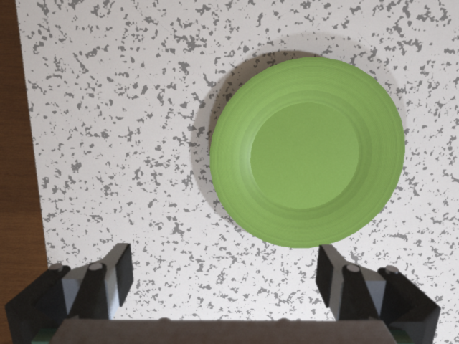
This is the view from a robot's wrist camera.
Reaching the spot at pixel <287, 18> means the fingers travel 7.0 cm right, 14.6 cm up and 26.9 cm forward.
Only counting the approach direction, the plate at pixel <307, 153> is forward of the fingertip plane by 26.1 cm.
In the wrist camera frame, the gripper points at the spot at pixel <350, 129> by going up.
